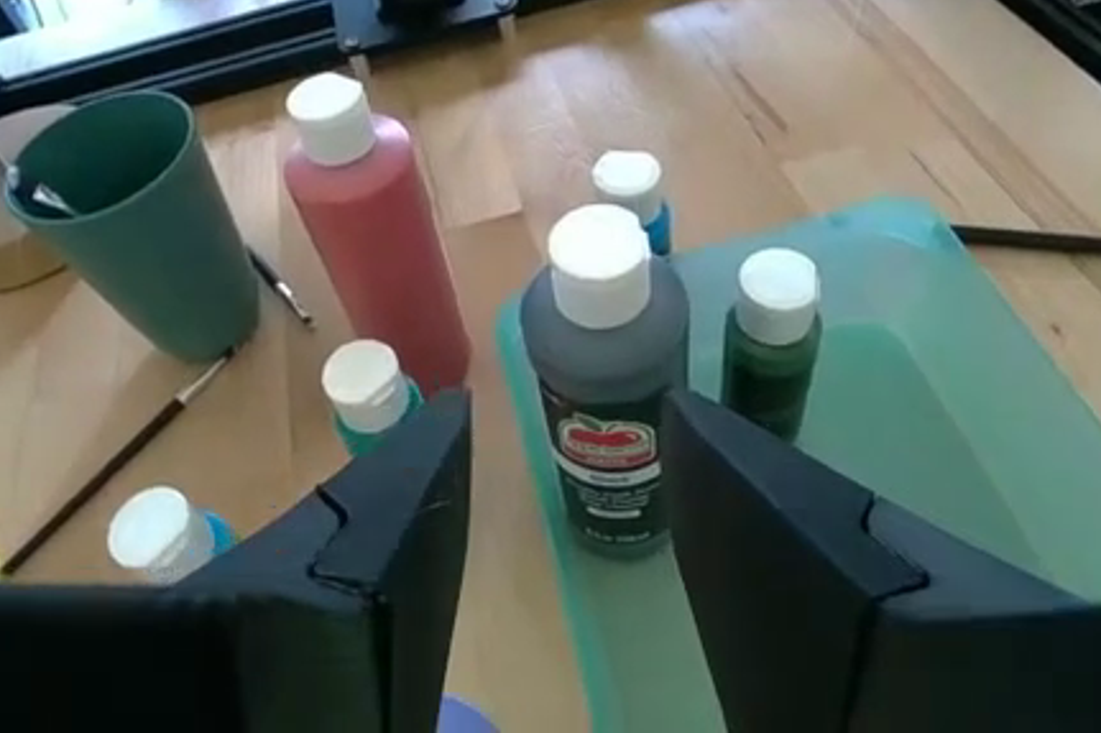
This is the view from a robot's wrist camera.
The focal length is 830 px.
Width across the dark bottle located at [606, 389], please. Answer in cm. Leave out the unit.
4.2
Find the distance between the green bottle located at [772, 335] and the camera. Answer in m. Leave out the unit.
0.286
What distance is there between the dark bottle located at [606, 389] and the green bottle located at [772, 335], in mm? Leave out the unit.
85
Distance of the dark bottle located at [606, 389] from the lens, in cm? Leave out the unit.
23.4
